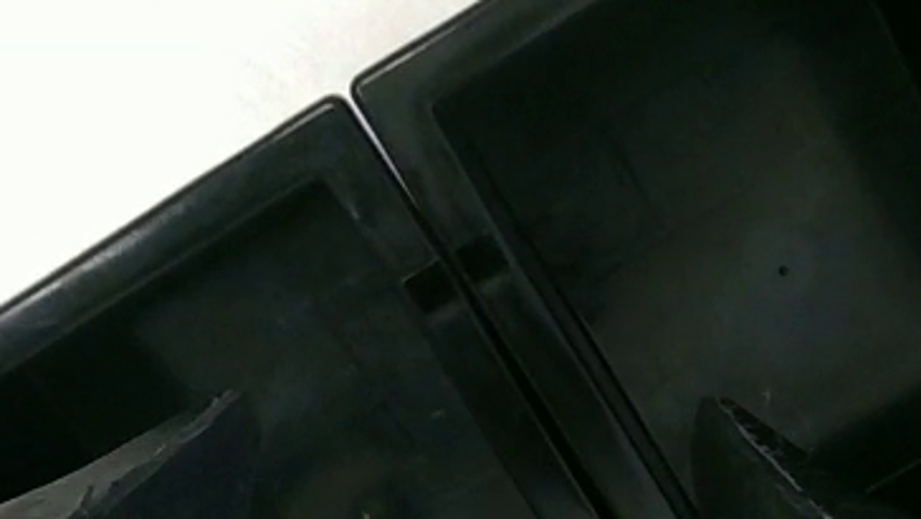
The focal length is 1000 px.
Q1. Would panning the wrist camera slightly right bring the black tray at [59, 310] nearer the image centre?
A1. no

Q2. Which side of centre would the black tray at [59, 310] appear on in a copy of this photo wrongly mirrored left-to-right twice, right or left?
A2. left

